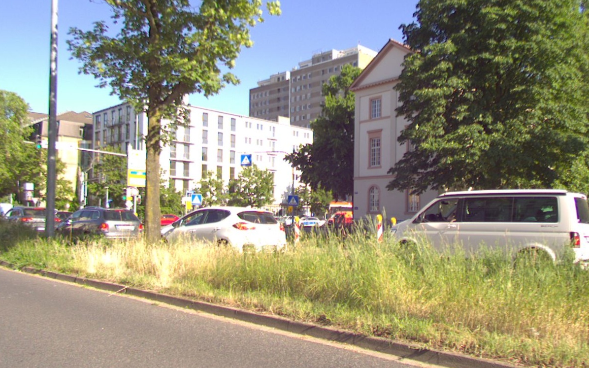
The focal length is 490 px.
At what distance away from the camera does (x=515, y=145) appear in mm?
22029

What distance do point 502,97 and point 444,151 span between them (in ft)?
19.7

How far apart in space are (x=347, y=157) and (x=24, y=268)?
37269mm

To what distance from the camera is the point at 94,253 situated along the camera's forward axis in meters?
11.2

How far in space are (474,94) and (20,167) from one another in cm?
6986

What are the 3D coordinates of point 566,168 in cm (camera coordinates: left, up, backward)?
(-1642, 91, -2917)

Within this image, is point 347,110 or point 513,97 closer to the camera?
point 513,97

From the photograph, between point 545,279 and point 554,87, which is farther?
point 554,87

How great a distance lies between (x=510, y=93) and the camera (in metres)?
24.4

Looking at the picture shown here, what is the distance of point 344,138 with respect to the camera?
4529 cm

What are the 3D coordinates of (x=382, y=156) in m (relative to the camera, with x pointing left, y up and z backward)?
(-7.43, 2.21, -41.26)

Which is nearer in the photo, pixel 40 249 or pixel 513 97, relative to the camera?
pixel 40 249

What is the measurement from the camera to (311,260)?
6799 mm

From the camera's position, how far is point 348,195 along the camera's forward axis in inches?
1931

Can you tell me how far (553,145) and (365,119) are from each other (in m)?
22.0

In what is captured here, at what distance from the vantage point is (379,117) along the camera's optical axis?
41.7 meters

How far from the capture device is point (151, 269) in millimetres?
9274

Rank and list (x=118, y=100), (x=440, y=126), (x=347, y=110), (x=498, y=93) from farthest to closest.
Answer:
(x=347, y=110) > (x=498, y=93) > (x=440, y=126) > (x=118, y=100)

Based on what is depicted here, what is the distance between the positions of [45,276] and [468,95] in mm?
19833

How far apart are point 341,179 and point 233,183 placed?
3894 cm

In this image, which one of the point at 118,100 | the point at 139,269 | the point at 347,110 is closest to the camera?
the point at 139,269

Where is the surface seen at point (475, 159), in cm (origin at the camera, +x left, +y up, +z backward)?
(-802, 104, -2148)

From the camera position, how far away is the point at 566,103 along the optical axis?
26.4m
